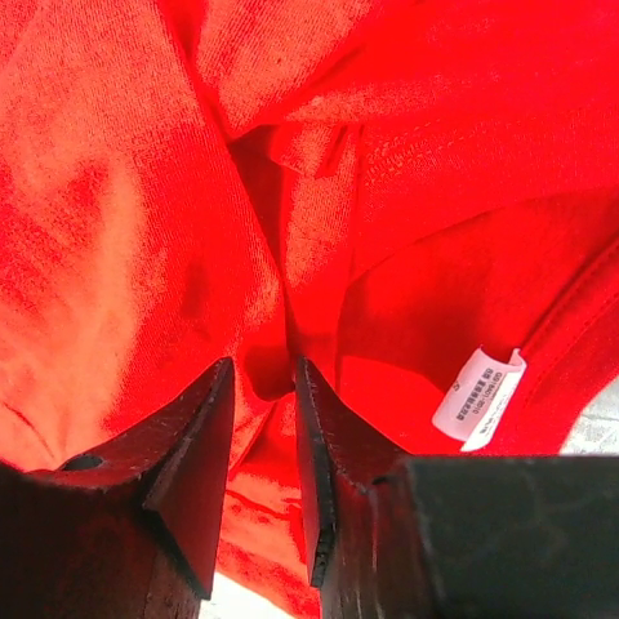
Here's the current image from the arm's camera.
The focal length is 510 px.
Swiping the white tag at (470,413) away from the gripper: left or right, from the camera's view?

right

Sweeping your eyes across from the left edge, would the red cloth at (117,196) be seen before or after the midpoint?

before

